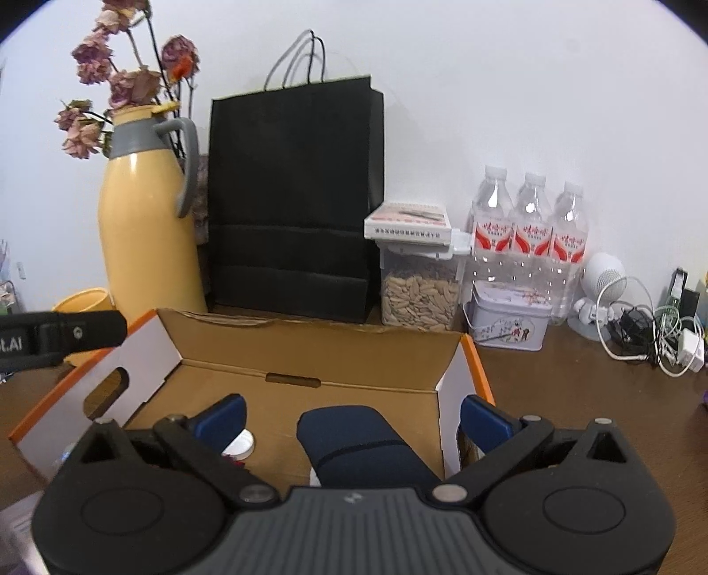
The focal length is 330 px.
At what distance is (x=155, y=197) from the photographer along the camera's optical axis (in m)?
0.321

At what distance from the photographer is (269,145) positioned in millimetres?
387

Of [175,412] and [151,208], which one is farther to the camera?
[151,208]

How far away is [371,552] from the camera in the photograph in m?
0.041

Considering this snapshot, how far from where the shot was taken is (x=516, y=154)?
402mm

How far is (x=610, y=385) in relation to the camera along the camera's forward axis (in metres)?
0.312

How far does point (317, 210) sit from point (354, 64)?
0.849 feet

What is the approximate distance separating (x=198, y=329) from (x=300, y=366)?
0.117m

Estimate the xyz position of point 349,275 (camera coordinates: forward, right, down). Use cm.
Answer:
(42.7, -0.5, -5.6)

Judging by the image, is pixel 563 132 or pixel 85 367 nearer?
pixel 85 367

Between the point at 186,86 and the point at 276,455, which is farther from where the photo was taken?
the point at 186,86

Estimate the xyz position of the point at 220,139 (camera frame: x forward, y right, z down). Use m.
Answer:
(0.400, -0.194, -0.262)

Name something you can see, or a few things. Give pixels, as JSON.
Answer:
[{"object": "dark blue soft pouch", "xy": [354, 442]}, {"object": "small white cap", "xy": [239, 445]}]

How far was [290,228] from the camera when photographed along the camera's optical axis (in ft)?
1.395

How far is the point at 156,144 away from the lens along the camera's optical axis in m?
0.310

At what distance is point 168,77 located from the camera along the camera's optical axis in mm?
299

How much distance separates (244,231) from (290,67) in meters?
0.290

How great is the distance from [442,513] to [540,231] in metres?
0.455
